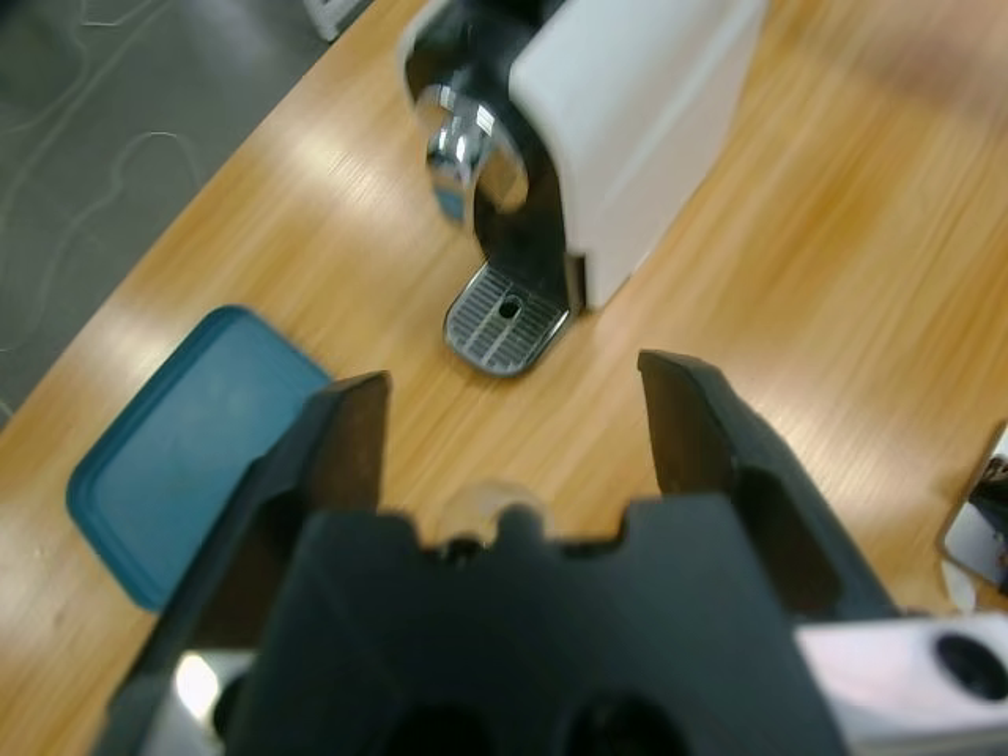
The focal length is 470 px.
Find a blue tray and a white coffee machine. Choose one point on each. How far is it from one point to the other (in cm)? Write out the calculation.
Blue tray: at (148, 489), depth ≈ 40.5 cm
White coffee machine: at (575, 117), depth ≈ 19.0 cm
Difference in the image plane ≈ 39.2 cm
Depth difference = 40.5 − 19.0 = 21.5 cm
Straight-line distance = √(difference in the image plane² + depth difference²) = √(39.2² + 21.5²) = 44.7 cm
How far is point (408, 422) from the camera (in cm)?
38.2
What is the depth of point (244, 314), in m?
0.428
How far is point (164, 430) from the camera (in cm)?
41.6
